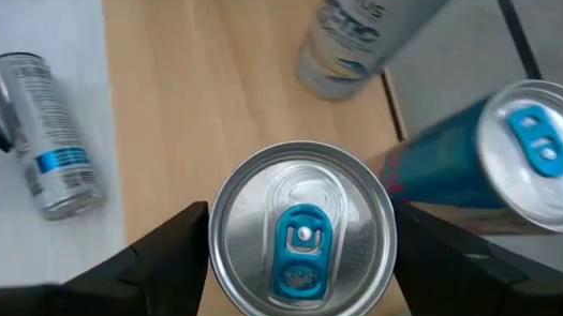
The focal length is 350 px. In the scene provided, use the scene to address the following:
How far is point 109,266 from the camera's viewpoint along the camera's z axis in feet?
0.21

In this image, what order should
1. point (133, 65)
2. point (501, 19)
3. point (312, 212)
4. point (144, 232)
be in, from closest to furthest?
point (312, 212), point (144, 232), point (133, 65), point (501, 19)

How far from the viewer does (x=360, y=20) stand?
170 mm

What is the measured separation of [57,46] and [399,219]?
426mm

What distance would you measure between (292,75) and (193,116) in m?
0.08

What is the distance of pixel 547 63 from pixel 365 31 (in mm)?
1663

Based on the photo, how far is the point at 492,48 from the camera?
1417 mm

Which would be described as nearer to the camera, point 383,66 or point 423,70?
point 383,66

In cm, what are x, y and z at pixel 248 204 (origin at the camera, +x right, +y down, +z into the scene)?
(-1.0, 1.3, 9.9)

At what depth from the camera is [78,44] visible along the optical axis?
1.257 feet

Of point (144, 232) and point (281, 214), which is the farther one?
point (144, 232)

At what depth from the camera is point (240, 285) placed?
0.308 ft

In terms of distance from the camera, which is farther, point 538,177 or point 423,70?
point 423,70

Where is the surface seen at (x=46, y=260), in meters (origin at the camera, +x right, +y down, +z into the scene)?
(-0.234, 0.102, 0.327)

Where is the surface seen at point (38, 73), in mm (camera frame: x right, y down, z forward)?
(-232, -81, 316)

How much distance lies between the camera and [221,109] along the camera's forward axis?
24.8 cm

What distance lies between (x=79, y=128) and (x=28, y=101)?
0.07m

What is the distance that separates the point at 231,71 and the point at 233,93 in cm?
1.8

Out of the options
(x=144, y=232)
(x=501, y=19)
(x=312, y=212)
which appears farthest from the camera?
(x=501, y=19)

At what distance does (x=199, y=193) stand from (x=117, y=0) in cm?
15.3

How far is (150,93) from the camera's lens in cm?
23.8

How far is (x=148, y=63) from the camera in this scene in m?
0.24

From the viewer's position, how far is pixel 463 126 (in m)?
0.12
